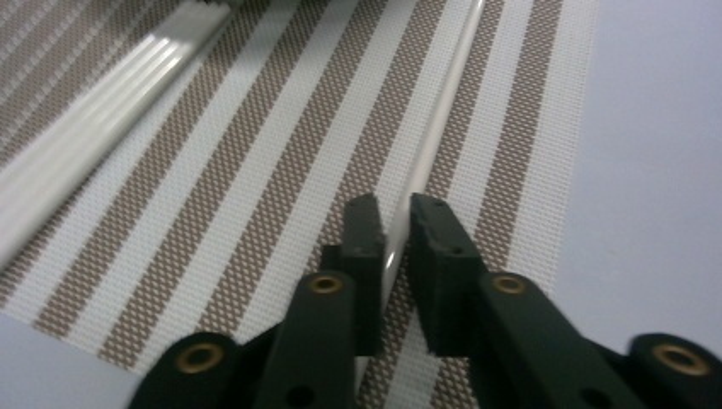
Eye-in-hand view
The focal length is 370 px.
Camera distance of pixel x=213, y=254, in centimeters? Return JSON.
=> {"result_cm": 11.3}
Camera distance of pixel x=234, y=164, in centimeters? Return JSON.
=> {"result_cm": 12.5}
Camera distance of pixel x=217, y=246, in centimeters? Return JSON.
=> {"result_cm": 11.4}
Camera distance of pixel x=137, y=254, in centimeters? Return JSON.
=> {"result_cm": 11.3}
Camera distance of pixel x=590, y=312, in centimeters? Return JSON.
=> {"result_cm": 10.7}
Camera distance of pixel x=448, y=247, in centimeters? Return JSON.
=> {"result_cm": 7.3}
